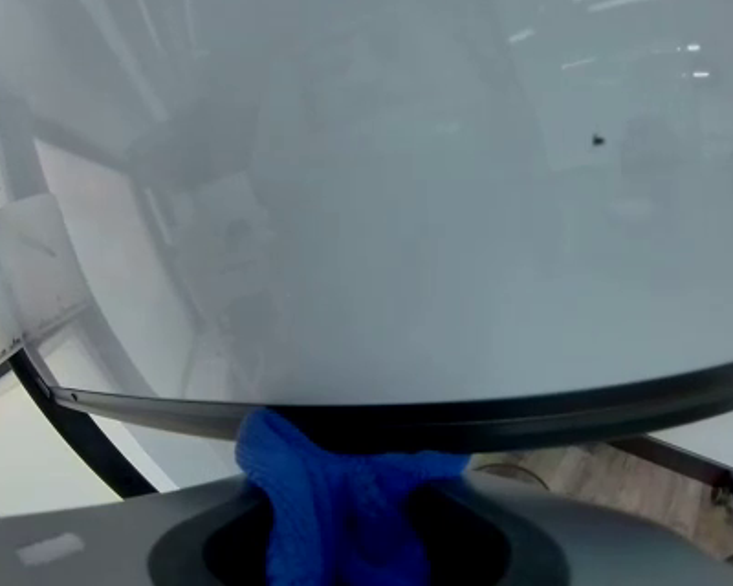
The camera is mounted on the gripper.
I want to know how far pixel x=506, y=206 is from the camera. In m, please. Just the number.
0.067
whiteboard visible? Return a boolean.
True
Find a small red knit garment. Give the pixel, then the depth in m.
No small red knit garment in view.
